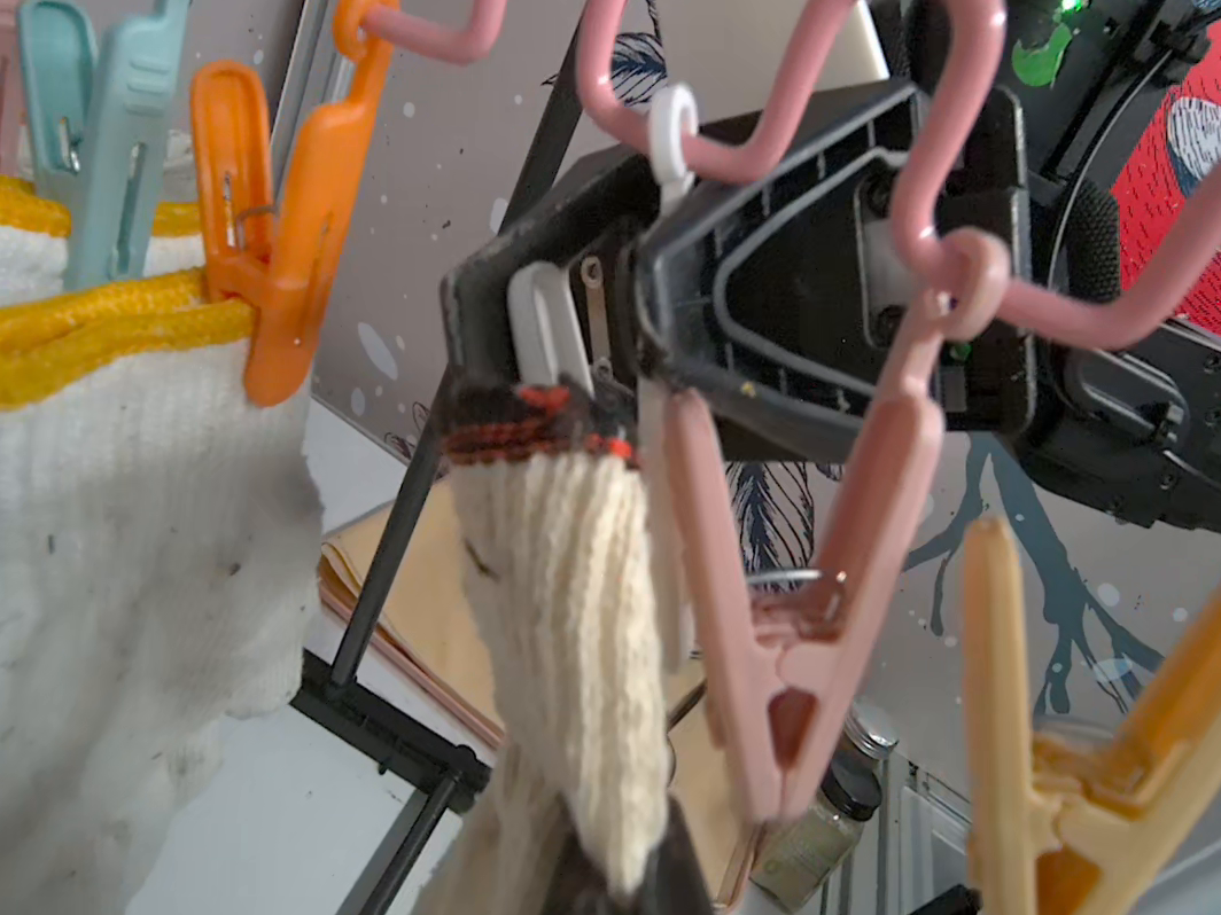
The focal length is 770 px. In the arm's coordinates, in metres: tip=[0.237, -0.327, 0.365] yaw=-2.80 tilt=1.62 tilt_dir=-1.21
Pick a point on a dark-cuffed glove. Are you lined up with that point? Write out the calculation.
Dark-cuffed glove: at (573, 583)
Going straight down, the gripper lands: below the image
Error right in the image ≈ -0.021 m
Error up in the image ≈ -0.007 m (measured in the arm's xy plane; from this camera angle, the point appears above the landing spot)
Image right, in the arm's axes = (cos(yaw), sin(yaw)) = (cos(-2.80), sin(-2.80)) = (-0.942, -0.335)
Image up, in the arm's axes = (-sin(yaw), cos(yaw)) = (0.335, -0.942)
Move = error right × image right + error up × image up = -0.021 × (-0.942, -0.335) + (-0.007) × (0.335, -0.942) = (0.017, 0.014) m
Goal = tip + move = (0.237, -0.327) + (0.017, 0.014) = (0.254, -0.313) m
Distance to move = √(0.017² + 0.014²) = 0.022 m
Lined up (within 0.02 m)? 0.022 ≥ 0.02, so no
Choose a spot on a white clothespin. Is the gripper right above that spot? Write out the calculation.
White clothespin: at (538, 317)
Going straight down, the gripper lands: below the image
Error right in the image ≈ -0.030 m
Error up in the image ≈ 0.039 m
Image right, in the arm's axes = (cos(yaw), sin(yaw)) = (cos(-2.80), sin(-2.80)) = (-0.942, -0.335)
Image up, in the arm's axes = (-sin(yaw), cos(yaw)) = (0.335, -0.942)
Move = error right × image right + error up × image up = -0.030 × (-0.942, -0.335) + 0.039 × (0.335, -0.942) = (0.041, -0.027) m
Goal = tip + move = (0.237, -0.327) + (0.041, -0.027) = (0.278, -0.354) m
Distance to move = √(0.041² + (-0.027)²) = 0.049 m
Lined up (within 0.02 m)? 0.049 ≥ 0.02, so no
